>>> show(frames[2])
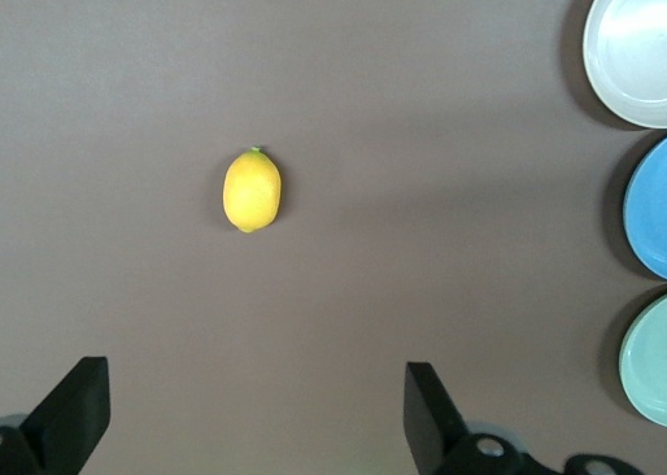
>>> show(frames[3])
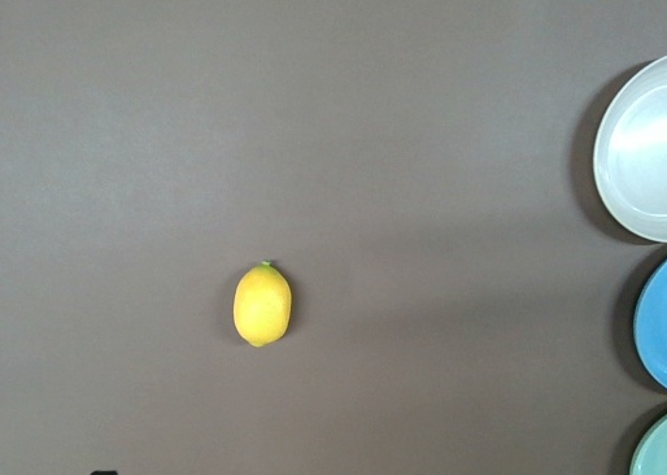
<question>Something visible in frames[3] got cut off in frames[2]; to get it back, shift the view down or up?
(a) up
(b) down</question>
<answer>(a)</answer>
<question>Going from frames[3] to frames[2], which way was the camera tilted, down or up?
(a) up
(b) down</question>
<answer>(b)</answer>
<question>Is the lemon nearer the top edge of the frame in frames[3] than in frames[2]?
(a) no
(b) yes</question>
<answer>(a)</answer>
